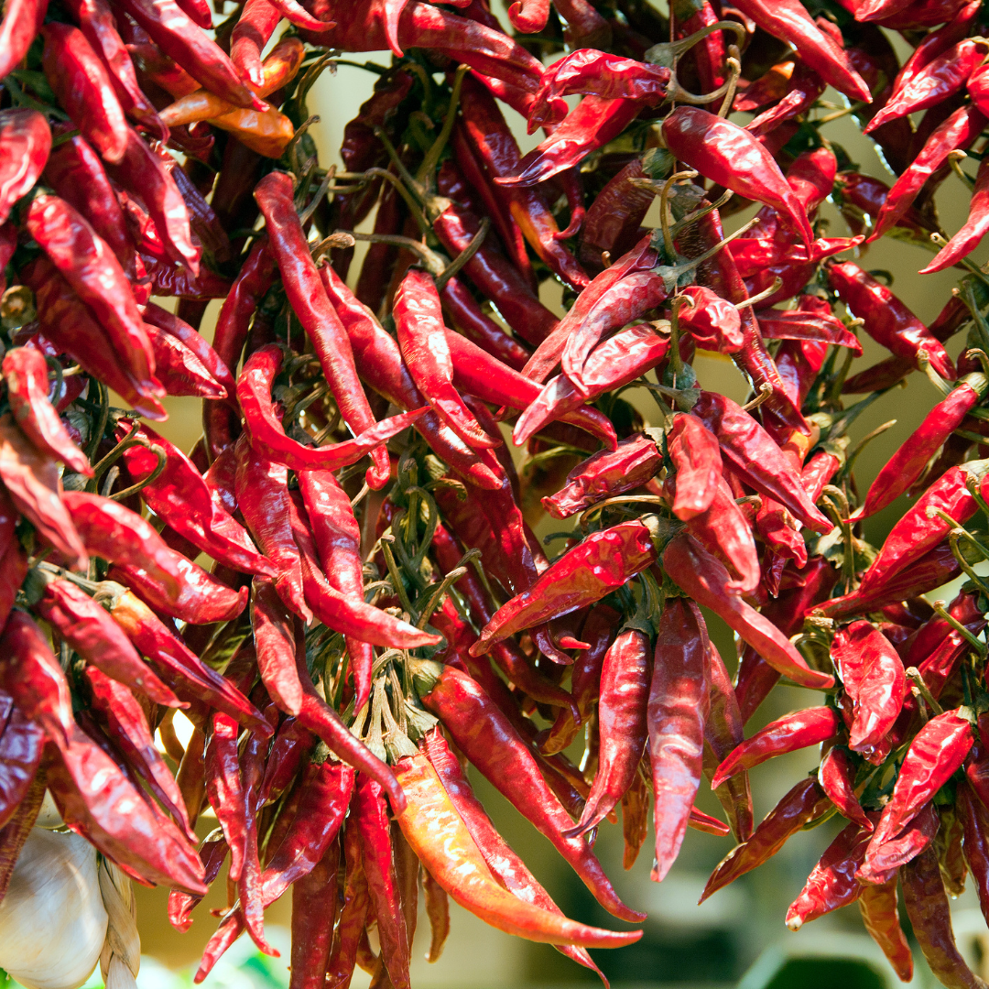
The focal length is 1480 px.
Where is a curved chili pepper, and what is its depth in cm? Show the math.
Pixel: (317, 311)
Edge pixels: (263, 178), (385, 483)
Apparent size = sqrt((385 - 263)**2 + (483 - 178)**2) = 328 px
Real size ~ 9.5 cm
Distance = focal length * real size / apparent size = 1480 * 9.5 / 328 = 42.9 cm
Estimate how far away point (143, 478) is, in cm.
41.1
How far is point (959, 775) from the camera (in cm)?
43.6
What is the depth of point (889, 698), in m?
0.427
